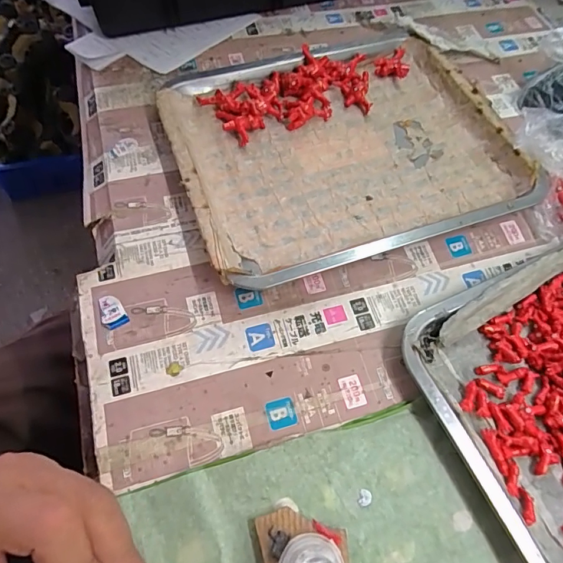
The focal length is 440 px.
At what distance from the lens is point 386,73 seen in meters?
0.492

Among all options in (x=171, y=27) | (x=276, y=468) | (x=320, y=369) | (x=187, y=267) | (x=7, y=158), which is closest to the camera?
(x=276, y=468)

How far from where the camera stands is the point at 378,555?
27.9cm

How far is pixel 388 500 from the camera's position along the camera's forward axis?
0.966 feet

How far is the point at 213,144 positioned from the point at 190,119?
4.2 centimetres

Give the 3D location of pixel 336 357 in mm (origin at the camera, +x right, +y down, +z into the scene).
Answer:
(43, 58, 339)

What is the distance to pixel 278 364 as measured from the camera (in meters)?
0.334

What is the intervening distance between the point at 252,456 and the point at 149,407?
0.081 metres

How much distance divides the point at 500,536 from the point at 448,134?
0.360m

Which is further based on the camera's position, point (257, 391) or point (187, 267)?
point (187, 267)

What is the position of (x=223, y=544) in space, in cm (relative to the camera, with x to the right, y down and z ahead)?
(-3.6, 16.5, 27.7)

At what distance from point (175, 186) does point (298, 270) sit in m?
0.150

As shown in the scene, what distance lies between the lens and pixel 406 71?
19.05 inches

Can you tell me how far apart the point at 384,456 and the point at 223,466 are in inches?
4.38

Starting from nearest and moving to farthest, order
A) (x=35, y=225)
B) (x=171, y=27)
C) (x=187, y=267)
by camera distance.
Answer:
1. (x=187, y=267)
2. (x=171, y=27)
3. (x=35, y=225)

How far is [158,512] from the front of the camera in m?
0.284

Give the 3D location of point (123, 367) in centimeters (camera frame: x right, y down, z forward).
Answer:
(-11.6, 6.3, 32.8)

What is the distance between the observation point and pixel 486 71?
0.508m

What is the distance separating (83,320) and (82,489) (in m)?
0.160

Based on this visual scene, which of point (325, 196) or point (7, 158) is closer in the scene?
point (325, 196)

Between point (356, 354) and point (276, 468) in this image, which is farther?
point (356, 354)

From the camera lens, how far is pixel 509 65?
0.519 metres

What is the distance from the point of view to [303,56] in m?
0.473
